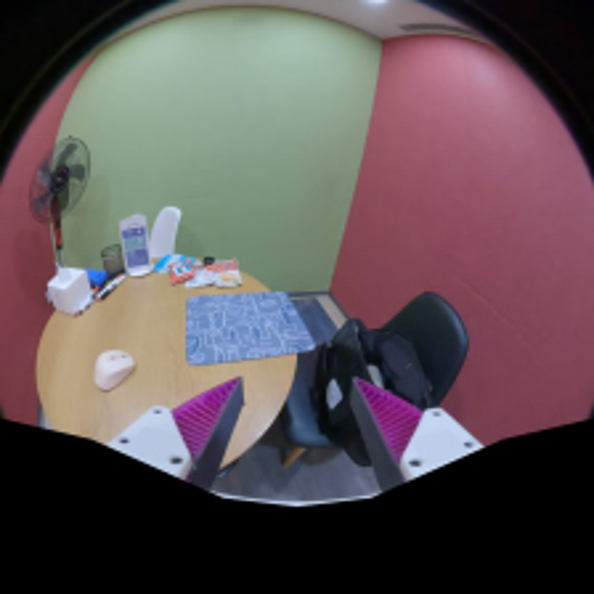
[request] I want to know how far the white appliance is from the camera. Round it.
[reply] Roughly 61 centimeters from the viewpoint.
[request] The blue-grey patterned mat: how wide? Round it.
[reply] Probably around 29 centimeters.
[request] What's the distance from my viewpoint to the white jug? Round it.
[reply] Its depth is about 105 centimeters.
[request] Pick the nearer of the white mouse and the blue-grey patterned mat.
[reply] The white mouse is closer.
